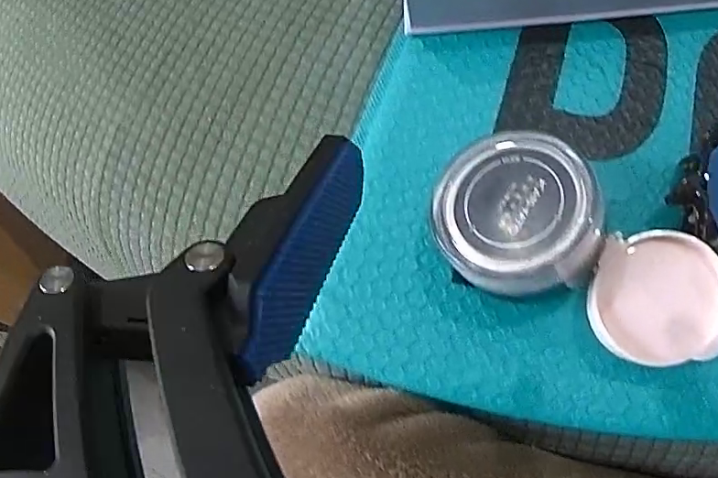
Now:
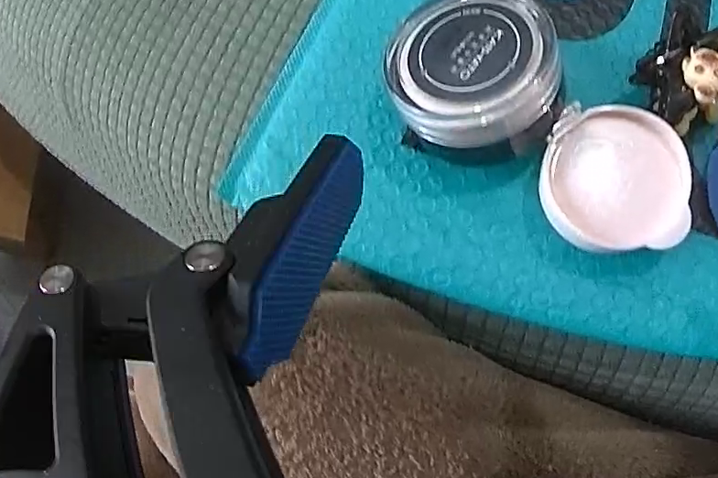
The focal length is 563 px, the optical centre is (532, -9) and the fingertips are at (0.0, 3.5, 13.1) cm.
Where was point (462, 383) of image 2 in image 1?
out of view
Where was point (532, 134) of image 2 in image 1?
[580, 269]
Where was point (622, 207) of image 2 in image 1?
[669, 326]
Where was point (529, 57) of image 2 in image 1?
[574, 208]
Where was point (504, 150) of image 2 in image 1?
[555, 289]
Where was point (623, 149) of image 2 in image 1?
[666, 273]
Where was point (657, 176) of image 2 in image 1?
[699, 294]
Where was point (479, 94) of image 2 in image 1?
[529, 250]
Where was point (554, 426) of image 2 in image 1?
out of view
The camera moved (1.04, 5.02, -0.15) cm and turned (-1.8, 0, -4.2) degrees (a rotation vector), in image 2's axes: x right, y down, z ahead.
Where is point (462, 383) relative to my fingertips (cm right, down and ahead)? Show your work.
In image 1: out of view, so can't triangulate
Depth by eye ≈ 16.0 cm
Right of the camera ≈ -2.4 cm
Down from the camera ≈ 13.6 cm
Offset = (right, down, depth) - fingertips = (-2.4, 13.6, 16.0) - (0.0, 3.5, 13.1) = (-2.4, 10.1, 2.9) cm
Between the fingers? no
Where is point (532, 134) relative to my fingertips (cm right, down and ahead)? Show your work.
In image 1: (580, 269)
Lens distortion: too large to triangulate
Depth by eye ≈ 20.1 cm
Right of the camera = (x - centre x) * depth / focal length = (532 - 532) * 20.1 / 563 = 0.0 cm
Down from the camera = (y - centre y) * depth / focal length = (134 - (-9)) * 20.1 / 563 = 5.1 cm
Offset = (right, down, depth) - fingertips = (0.0, 5.1, 20.1) - (0.0, 3.5, 13.1) = (0.0, 1.6, 7.0) cm
Between the fingers? no
